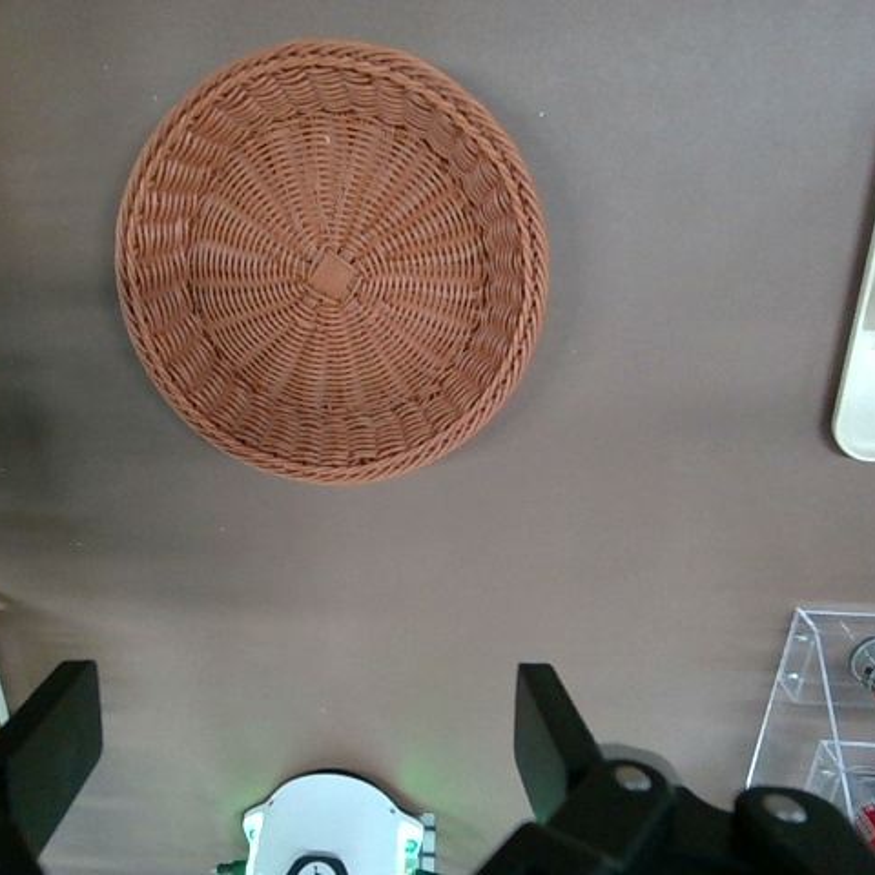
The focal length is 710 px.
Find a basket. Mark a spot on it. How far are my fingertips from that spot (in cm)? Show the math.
Where the fingertips would meet: pixel (313, 673), depth ≈ 16.3 cm
Basket: pixel (330, 256), depth ≈ 50.9 cm
Ahead = object depth - fingertip depth = 50.9 - 16.3 = 34.6 cm
Right of the fingertips ≈ -1.3 cm
Down from the fingertips ≈ -19.0 cm
Straight-line distance = √(ahead² + right² + down²) = √(34.6² + (-1.3)² + (-19.0)²) = 39.5 cm
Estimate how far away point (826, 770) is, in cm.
56.3
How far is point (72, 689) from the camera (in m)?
0.134
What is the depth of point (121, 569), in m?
0.648
